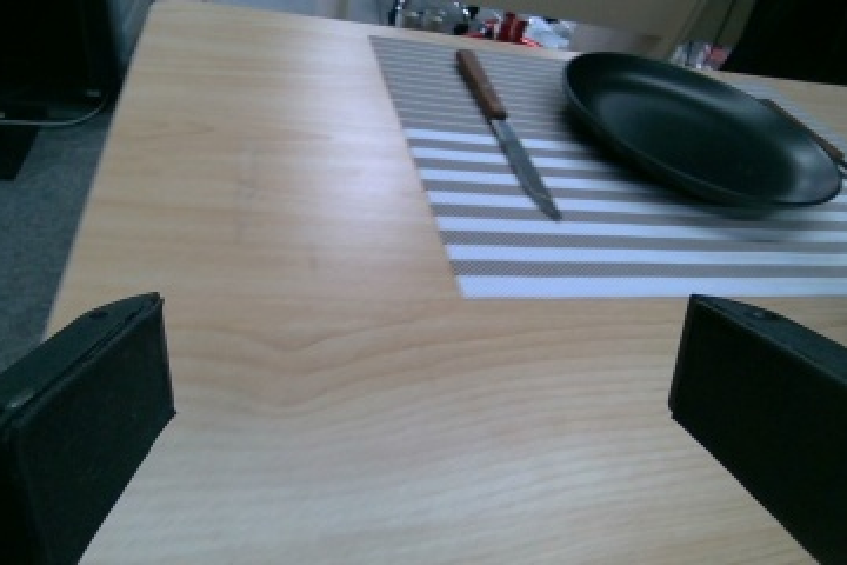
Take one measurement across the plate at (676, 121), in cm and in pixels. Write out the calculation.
Actual size ≈ 21.0 cm
Edges: (562, 80), (836, 189)
Size in pixels = sqrt((836 - 562)^2 + (189 - 80)^2) = 295 px
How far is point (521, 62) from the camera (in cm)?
47.5
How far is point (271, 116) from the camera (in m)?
0.334
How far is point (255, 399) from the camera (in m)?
0.199
